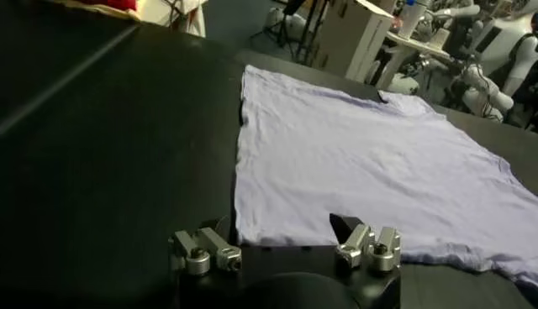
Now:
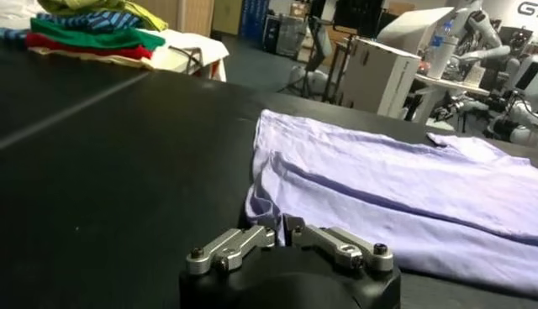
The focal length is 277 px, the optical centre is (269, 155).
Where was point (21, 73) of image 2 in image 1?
[16, 23]
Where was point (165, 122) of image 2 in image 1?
[164, 81]
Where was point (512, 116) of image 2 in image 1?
[465, 78]
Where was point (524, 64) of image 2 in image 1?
[486, 27]
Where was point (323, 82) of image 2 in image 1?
[300, 28]
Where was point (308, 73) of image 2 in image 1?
[286, 17]
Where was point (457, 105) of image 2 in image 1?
[423, 63]
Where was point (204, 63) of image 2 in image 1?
[185, 11]
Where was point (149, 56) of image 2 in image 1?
[135, 7]
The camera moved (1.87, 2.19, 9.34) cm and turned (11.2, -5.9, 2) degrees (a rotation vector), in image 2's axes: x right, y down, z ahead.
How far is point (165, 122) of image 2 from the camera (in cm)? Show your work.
In image 1: (164, 81)
Lens distortion: small
Corrected for the turn = (164, 81) rotated by (-11.2, 5.9, -2) degrees = (197, 141)
Parallax in x = 197 - 165 = 32 px
Pixels from centre = 197 - 269 = -72 px
Depth = (focal length * move right - pixels from centre * move ahead) / parallax = (277 * 1.87 - (-72) * 9.34) / 32 = (517.99 - (-672.48)) / 32 = 1190.47 / 32 = 37.2 cm
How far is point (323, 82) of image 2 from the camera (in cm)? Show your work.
In image 1: (300, 28)
Lens distortion: small
Corrected for the turn = (300, 28) rotated by (-11.2, 5.9, -2) degrees = (323, 86)
Parallax in y = 86 - 82 = 4 px, too small to triangulate
Depth ≈ 366.1 cm
